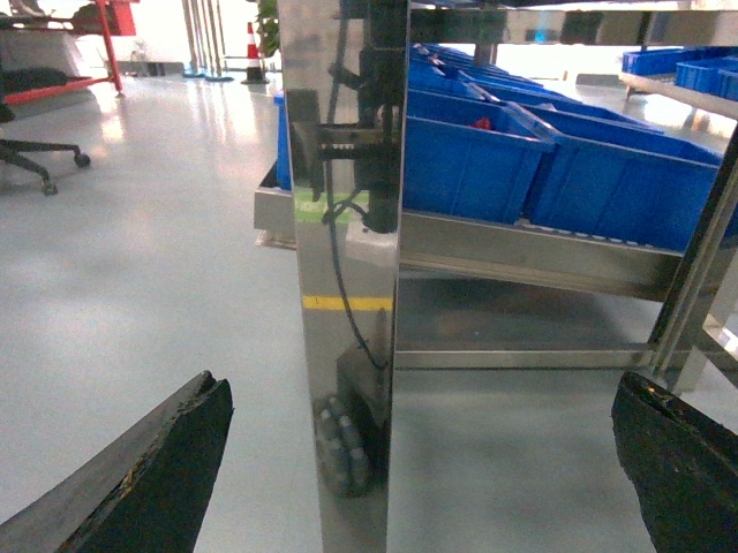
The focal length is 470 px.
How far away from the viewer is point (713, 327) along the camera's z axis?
30.61 inches

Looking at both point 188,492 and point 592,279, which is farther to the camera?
point 592,279

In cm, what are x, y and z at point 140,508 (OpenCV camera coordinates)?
(-3.5, 3.3, 6.8)

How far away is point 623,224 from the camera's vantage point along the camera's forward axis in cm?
88.6

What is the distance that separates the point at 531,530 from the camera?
66.7cm

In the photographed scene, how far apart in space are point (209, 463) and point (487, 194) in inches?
31.72

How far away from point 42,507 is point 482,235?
81.0 centimetres

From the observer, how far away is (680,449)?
0.079m

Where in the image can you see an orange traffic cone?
(251, 52)

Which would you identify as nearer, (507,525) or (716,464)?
(716,464)

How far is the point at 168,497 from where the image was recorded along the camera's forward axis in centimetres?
7.6

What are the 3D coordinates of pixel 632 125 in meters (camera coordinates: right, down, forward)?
(0.662, -0.420, 1.196)

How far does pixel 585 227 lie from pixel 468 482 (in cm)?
51.9

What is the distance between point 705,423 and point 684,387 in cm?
94.9

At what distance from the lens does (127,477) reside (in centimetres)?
6.8

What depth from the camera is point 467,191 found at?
2.736 ft

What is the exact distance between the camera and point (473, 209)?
851mm

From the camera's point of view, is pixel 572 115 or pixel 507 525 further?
pixel 572 115
